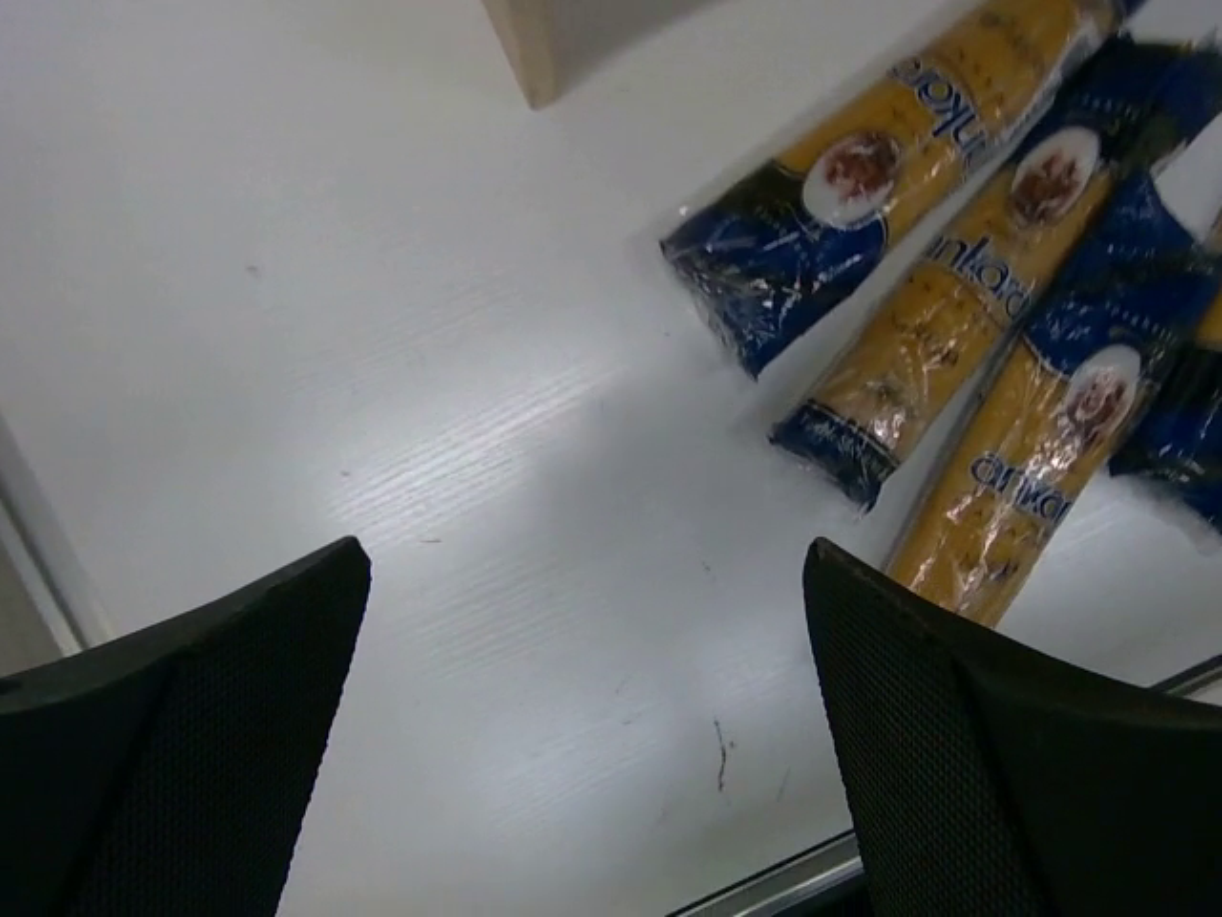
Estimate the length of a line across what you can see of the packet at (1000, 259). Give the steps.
Real size ≈ 26.1 cm
Edge pixels: (818, 467), (1187, 48)
Size in pixels = √((1187 - 818)² + (467 - 48)²) = 558 px
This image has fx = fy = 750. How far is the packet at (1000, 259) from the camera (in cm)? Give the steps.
Distance from the camera = focal length · real size / size in pixels = 750 · 26.1 / 558 = 35.1 cm
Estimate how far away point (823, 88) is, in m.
0.393
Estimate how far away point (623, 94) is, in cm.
39.3
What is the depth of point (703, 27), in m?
0.392
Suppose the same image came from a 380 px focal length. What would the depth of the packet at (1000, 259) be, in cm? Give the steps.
Distance from the camera = focal length · real size / size in pixels = 380 · 26.1 / 558 = 17.8 cm
